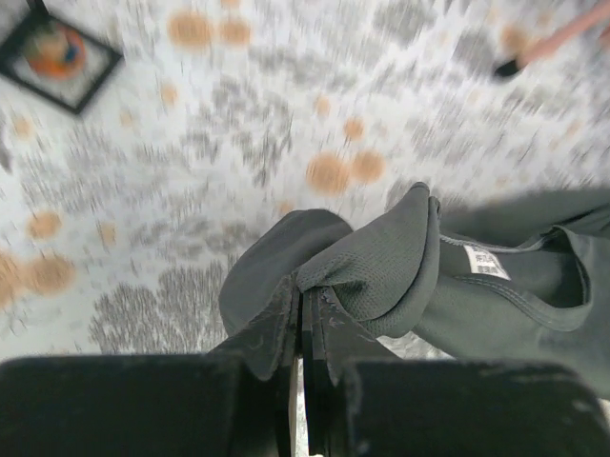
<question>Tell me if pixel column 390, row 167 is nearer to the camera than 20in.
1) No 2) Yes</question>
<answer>2</answer>
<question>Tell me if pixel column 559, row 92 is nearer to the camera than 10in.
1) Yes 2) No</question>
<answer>2</answer>
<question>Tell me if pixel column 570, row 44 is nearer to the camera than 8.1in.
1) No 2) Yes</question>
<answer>1</answer>
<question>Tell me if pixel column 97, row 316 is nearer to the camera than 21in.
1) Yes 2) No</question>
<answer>1</answer>
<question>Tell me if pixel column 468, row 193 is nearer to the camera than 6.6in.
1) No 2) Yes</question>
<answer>1</answer>
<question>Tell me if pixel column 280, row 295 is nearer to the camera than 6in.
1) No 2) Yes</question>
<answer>2</answer>
